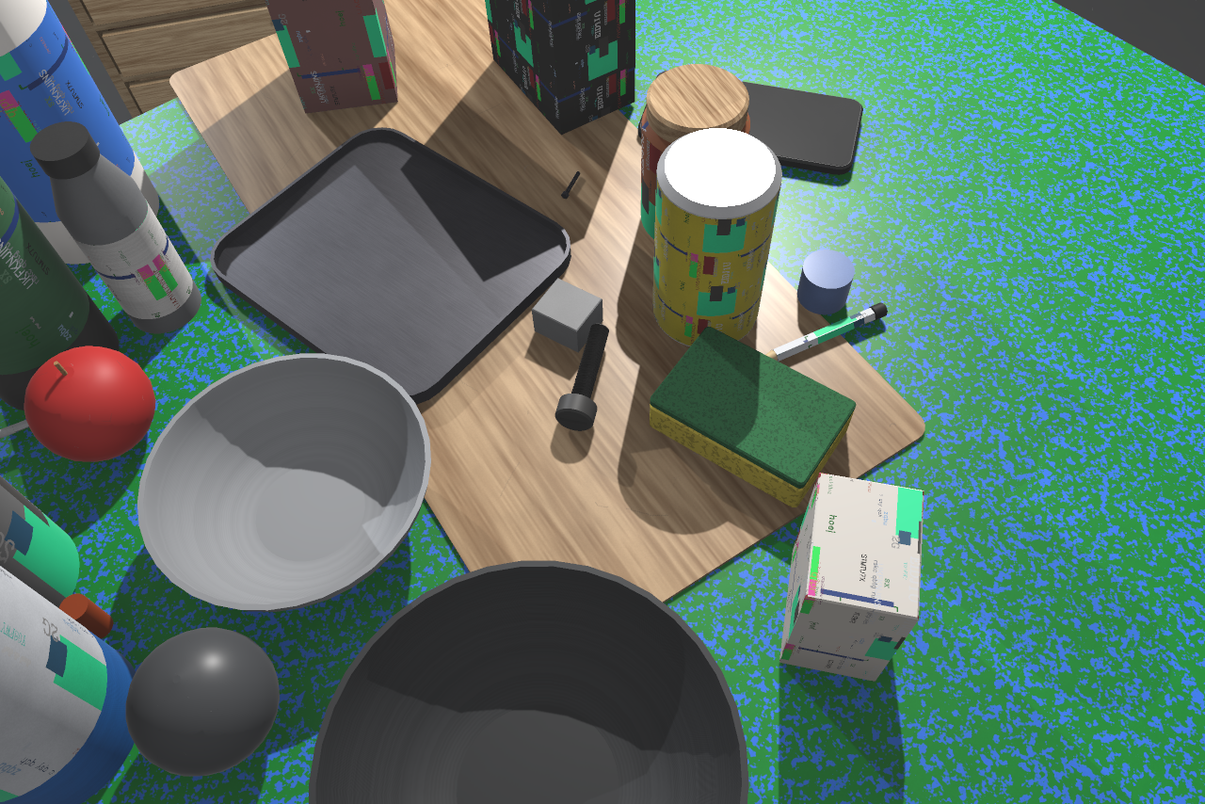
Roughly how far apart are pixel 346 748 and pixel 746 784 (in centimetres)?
17.8

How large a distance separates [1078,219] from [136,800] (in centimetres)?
65.1

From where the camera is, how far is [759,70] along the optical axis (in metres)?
0.738

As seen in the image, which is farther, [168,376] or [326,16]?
[326,16]

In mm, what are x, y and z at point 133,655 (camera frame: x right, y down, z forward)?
(-243, 131, 502)

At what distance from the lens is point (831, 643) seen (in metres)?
0.454

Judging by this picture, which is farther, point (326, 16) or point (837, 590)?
point (326, 16)

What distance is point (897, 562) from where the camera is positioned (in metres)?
0.424

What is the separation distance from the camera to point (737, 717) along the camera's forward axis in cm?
42.3

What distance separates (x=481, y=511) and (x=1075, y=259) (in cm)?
41.5

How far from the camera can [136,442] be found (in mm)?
554

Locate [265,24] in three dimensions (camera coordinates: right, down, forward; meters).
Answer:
(-0.524, -0.587, 1.506)

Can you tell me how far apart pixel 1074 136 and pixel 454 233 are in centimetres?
44.4

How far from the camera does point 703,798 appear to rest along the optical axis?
43.1cm

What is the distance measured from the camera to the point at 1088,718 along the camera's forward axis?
473 millimetres

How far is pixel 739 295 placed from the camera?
551 millimetres

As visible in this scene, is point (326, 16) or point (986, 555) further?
point (326, 16)
